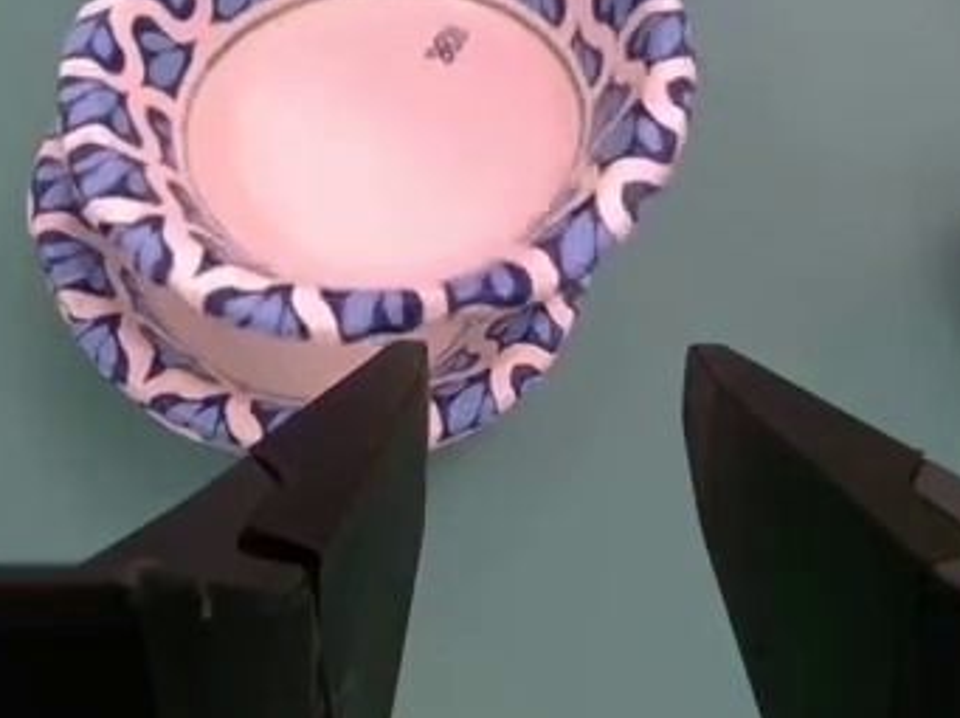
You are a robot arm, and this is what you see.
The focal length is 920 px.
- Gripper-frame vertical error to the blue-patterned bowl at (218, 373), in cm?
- Move 7.9 centimetres down.
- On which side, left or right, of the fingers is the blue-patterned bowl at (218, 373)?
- Left for the blue-patterned bowl at (218, 373).
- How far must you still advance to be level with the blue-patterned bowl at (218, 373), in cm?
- Close to 14.3 centimetres.
